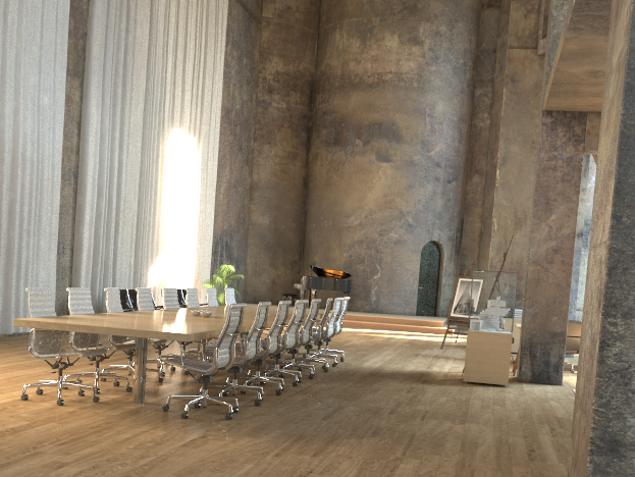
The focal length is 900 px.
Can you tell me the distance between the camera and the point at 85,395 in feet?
27.9

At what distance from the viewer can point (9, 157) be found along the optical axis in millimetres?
13818

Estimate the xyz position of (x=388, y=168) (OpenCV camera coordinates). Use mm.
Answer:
(2098, -2021, 26890)

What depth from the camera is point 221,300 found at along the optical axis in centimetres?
2243

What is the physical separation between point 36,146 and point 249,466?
996cm

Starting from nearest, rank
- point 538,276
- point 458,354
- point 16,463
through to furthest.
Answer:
point 16,463
point 538,276
point 458,354

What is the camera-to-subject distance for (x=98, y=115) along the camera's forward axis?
16737 mm

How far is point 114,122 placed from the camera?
17468 millimetres

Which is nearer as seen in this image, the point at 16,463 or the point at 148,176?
the point at 16,463

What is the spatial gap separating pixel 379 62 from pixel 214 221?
7069 mm

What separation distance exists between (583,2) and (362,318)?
17.0 meters

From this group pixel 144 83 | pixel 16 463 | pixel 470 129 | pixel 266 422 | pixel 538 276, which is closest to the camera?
pixel 16 463

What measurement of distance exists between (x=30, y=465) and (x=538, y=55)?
16652 mm

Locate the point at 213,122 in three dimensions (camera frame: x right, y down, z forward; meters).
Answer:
(-2.67, -2.93, 23.39)

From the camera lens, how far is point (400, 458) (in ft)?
21.5

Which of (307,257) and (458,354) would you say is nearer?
(458,354)

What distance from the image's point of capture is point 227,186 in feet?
83.7

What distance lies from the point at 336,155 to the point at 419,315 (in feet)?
17.9

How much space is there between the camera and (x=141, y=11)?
18540mm

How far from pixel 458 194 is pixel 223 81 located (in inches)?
317

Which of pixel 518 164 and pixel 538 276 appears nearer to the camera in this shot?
pixel 538 276

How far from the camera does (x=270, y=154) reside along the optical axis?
28127 millimetres

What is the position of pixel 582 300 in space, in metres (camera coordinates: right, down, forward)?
(7.54, 1.77, 25.65)
